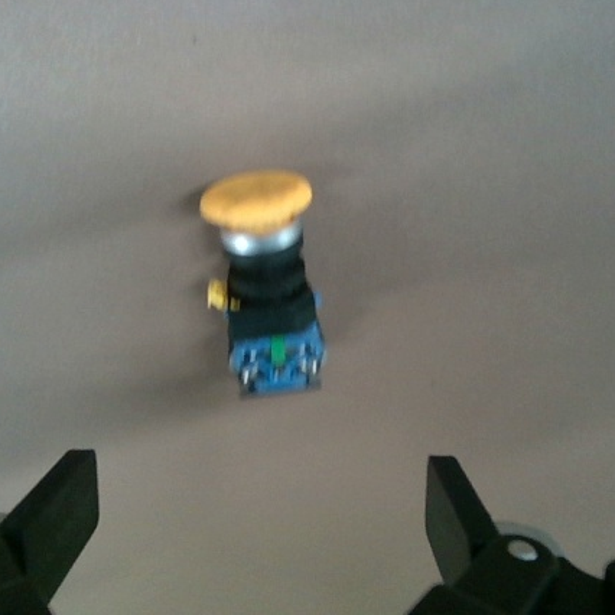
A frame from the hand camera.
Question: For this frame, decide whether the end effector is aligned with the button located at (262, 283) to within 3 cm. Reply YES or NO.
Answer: NO

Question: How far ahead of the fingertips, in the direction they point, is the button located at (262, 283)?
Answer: about 3.8 cm

